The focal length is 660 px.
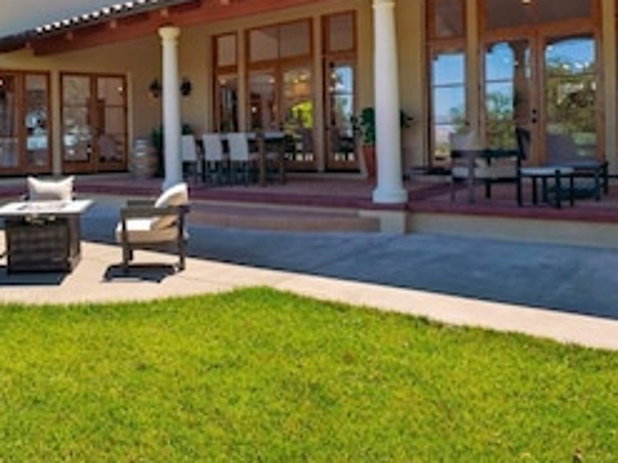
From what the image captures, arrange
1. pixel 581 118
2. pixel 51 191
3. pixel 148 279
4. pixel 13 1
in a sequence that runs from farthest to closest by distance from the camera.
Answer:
pixel 13 1
pixel 581 118
pixel 51 191
pixel 148 279

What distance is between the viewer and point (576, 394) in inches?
149

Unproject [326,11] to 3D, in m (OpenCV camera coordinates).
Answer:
(0.26, -3.86, 11.54)

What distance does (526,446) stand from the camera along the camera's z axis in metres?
3.24

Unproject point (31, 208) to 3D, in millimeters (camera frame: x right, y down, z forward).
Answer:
(-2768, -210, 6235)

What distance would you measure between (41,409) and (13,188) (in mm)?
9203

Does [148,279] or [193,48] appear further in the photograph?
[193,48]

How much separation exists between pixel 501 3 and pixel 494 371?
753 centimetres

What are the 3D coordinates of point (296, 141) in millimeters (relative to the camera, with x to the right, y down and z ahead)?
(-289, -1618, 11834)

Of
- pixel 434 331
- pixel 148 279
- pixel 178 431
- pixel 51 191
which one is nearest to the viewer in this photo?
pixel 178 431

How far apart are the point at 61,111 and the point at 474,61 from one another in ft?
25.9

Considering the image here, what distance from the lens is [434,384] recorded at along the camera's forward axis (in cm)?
381

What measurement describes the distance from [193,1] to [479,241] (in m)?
4.94

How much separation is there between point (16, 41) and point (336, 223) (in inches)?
276

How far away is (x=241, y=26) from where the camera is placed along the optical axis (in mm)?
12408

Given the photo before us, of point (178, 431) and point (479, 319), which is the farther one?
point (479, 319)

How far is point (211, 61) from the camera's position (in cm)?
1305

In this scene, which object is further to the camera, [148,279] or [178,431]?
[148,279]

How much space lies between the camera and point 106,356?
397 centimetres

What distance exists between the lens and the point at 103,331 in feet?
14.4

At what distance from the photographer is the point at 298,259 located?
22.7 ft

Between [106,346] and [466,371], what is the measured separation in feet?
6.82

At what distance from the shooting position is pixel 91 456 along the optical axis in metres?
2.88
